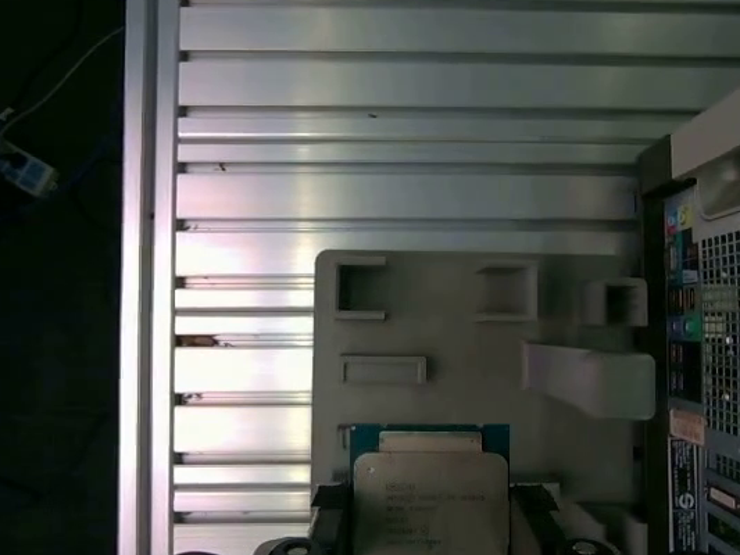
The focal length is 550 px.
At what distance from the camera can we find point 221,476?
0.372 m

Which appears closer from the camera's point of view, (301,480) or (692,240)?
(692,240)

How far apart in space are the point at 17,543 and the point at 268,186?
1.216 meters

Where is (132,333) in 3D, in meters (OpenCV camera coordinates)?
(-0.161, 0.038, 0.379)

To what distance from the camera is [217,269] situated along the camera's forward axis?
1.253 feet

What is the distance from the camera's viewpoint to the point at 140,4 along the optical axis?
39.6 cm

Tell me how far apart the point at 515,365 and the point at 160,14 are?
34.8cm

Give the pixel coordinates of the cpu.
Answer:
(432, 521)

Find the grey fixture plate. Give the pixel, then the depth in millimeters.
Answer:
(482,325), 368 millimeters

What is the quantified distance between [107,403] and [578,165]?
111.8 cm

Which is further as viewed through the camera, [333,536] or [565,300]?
[565,300]

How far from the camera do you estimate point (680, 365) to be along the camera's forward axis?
33.6 centimetres

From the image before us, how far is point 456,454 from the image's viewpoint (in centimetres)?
14.6

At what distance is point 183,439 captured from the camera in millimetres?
373

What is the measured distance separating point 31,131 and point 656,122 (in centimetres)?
128.2

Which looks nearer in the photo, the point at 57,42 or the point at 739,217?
the point at 739,217

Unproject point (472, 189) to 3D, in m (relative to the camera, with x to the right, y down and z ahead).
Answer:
(0.072, -0.061, 0.382)

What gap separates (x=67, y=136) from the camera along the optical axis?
1.229 metres

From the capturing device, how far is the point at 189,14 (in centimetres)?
39.7
